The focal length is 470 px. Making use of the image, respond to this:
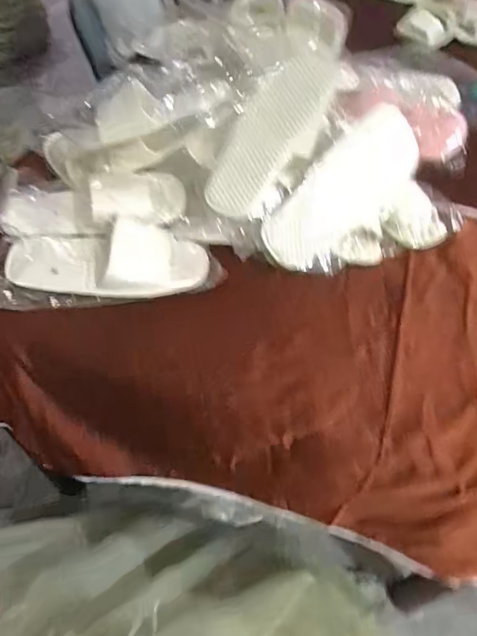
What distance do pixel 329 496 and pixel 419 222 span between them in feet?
1.395

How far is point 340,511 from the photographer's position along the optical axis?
0.661m

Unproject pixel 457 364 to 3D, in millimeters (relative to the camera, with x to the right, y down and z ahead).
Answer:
(286, 61, 612)

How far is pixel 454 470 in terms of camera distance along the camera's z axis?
1.694ft

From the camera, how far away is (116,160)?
2.309 feet

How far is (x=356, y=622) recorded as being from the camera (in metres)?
0.880

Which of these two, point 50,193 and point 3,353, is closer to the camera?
point 3,353

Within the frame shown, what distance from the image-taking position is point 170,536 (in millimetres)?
703

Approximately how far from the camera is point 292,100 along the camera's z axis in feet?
2.159

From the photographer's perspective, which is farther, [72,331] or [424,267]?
[424,267]

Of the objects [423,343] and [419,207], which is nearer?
[423,343]

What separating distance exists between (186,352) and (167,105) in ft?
1.165

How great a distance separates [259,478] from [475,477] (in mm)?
296

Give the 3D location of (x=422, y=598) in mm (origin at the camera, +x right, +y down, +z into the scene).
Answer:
(410, 623, 1043)

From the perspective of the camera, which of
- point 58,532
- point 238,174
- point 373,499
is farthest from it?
point 238,174

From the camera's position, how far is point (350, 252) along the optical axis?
67.5 centimetres

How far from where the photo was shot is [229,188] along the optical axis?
0.666m

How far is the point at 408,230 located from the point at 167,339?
0.400 meters

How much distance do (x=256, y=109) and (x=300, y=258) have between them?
225 millimetres

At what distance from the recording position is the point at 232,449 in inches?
23.85

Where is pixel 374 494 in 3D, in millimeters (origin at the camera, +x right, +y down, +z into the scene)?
(165, 214, 570)

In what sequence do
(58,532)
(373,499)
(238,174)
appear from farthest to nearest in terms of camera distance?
(238,174) > (373,499) > (58,532)

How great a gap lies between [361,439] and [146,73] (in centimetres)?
61.6
